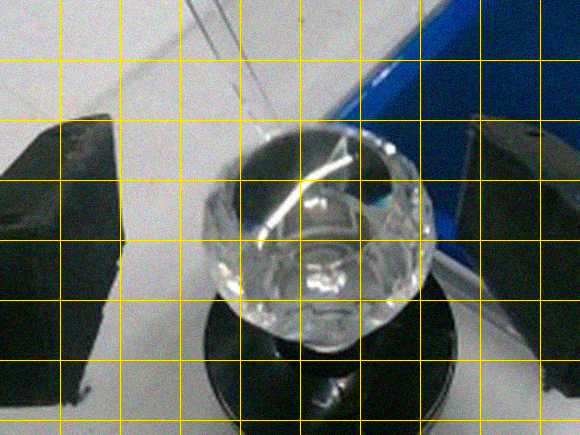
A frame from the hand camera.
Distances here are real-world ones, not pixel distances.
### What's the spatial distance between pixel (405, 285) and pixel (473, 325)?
6.9 centimeters

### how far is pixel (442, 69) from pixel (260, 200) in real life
10.6 centimeters

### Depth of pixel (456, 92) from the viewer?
17.1 centimeters

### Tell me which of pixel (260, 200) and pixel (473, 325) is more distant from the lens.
pixel (473, 325)

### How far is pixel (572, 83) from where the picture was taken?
16.9 centimeters

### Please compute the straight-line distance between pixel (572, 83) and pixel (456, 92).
3.1 centimeters

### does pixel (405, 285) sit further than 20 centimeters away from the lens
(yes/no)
no

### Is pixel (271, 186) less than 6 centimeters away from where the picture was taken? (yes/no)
no

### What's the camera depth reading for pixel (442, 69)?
17.5 centimeters

